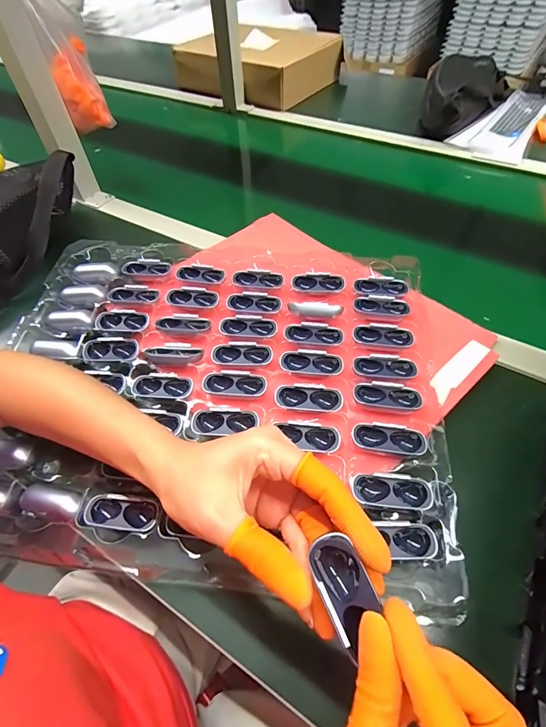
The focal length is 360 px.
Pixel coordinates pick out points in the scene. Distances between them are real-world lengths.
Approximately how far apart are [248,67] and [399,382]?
79.1 cm

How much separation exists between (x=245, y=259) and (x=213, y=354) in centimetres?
13.7

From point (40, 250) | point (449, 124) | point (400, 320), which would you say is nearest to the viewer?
point (400, 320)

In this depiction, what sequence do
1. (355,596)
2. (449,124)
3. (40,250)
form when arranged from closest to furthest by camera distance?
(355,596)
(40,250)
(449,124)

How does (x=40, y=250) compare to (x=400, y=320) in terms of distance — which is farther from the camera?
(x=40, y=250)

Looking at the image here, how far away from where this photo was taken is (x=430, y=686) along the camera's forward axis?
141mm

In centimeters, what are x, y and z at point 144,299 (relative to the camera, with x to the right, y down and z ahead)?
(-14.6, -7.3, 41.4)

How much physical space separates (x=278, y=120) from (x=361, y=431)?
0.774m

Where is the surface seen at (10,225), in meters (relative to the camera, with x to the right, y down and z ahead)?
(-0.342, -0.180, 0.476)

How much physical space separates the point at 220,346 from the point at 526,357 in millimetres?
317

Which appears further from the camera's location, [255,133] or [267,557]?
[255,133]

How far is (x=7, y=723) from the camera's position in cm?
17.6

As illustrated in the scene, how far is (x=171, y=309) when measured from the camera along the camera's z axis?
400 mm

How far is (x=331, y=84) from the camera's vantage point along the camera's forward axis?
35.70 inches

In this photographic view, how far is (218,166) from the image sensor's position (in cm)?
83.1

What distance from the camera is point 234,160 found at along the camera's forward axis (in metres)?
0.820

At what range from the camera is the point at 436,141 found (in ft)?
2.219

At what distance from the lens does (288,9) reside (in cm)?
150.8

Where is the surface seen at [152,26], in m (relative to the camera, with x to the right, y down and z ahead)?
(-0.497, -1.396, 1.507)

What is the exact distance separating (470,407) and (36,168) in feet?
2.098

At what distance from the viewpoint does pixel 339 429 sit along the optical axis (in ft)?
1.030

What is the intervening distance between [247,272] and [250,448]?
0.283 metres

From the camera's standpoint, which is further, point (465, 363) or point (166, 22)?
point (166, 22)
